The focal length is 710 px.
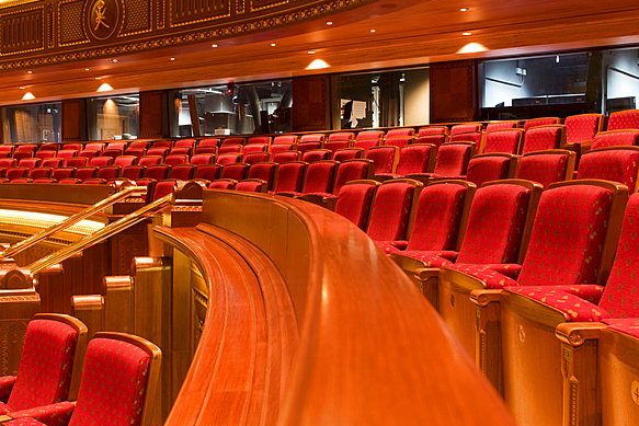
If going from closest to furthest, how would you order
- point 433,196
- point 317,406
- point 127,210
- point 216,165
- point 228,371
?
1. point 317,406
2. point 228,371
3. point 433,196
4. point 127,210
5. point 216,165

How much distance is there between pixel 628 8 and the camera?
6.72 m

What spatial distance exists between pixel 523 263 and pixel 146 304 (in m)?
1.56

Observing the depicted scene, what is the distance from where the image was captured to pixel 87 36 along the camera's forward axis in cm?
861

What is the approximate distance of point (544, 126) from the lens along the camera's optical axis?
4.76 metres

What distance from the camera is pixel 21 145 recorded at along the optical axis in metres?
10.3

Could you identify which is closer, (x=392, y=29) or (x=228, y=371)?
(x=228, y=371)

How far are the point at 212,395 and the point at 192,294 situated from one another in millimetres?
1861

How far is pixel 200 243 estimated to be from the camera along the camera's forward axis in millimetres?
2461

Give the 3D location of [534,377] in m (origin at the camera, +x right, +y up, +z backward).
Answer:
(0.42, -0.33, -1.49)

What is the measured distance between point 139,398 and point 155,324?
1.26m

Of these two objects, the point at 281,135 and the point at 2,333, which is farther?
the point at 281,135

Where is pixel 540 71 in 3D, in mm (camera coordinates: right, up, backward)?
(2264, 1469, -7650)

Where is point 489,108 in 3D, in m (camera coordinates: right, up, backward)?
(1.81, 1.13, -7.91)

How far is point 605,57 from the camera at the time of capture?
23.9ft

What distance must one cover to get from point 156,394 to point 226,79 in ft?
25.5

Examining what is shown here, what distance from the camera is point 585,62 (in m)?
7.40

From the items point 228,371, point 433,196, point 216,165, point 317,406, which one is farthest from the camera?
point 216,165

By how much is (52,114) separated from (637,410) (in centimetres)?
1113

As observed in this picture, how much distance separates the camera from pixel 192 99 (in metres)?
9.81

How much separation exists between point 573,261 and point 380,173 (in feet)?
10.5

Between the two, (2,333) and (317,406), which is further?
(2,333)

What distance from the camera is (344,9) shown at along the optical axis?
6280mm
